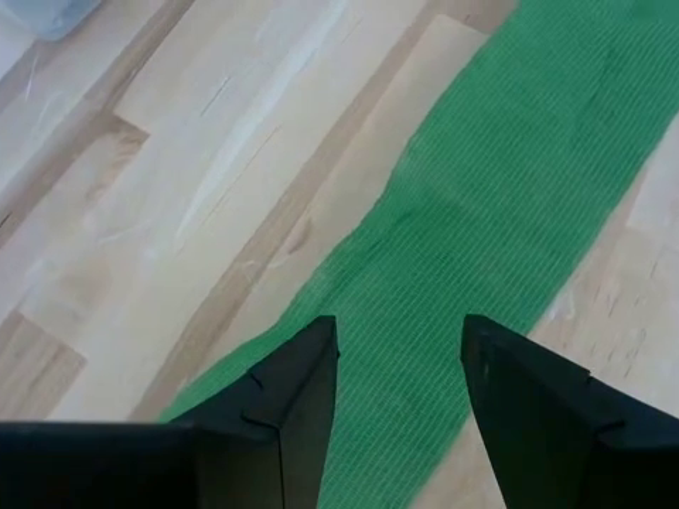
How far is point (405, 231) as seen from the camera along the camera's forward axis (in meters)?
0.215

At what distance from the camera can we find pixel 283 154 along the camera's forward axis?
227mm

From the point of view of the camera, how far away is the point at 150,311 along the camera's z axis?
205 millimetres

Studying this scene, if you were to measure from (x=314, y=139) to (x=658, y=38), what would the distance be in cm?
19.6

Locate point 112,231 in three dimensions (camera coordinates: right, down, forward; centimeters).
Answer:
(-10.7, -1.1, 21.7)

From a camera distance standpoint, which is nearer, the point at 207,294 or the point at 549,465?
the point at 549,465

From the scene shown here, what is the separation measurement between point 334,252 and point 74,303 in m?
0.120

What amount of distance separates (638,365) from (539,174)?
9.8 centimetres

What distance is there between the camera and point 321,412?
0.279ft

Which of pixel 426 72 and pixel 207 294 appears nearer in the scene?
pixel 207 294

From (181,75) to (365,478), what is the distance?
21.5 centimetres

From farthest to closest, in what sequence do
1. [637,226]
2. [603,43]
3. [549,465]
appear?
[603,43] > [637,226] > [549,465]

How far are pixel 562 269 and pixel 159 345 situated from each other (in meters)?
0.186

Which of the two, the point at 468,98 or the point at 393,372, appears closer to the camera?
the point at 393,372

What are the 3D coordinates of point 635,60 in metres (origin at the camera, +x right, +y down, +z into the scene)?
(0.158, -0.104, 0.241)

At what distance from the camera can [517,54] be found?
24.1 centimetres

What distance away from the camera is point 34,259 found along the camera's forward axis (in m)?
0.213

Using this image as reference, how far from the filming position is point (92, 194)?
22.2cm

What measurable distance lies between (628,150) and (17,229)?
0.301 m

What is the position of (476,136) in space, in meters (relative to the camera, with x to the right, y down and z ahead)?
(0.068, -0.059, 0.229)

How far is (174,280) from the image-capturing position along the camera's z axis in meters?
0.209

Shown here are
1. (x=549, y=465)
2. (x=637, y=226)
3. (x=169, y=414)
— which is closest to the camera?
(x=549, y=465)

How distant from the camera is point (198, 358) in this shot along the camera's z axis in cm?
19.9
